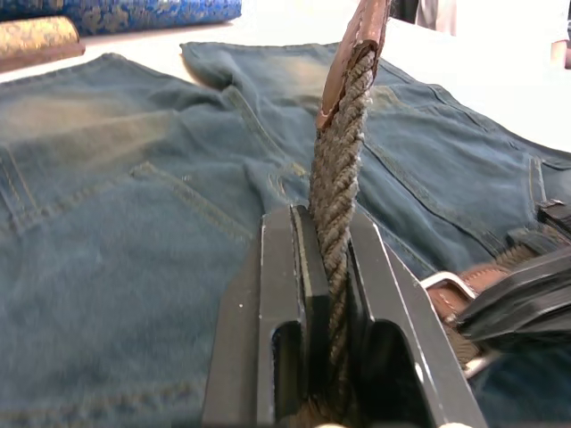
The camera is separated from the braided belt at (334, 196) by 0.067 meters.
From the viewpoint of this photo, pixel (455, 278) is 0.183 meters away.
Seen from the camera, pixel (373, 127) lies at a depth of 0.350 meters.
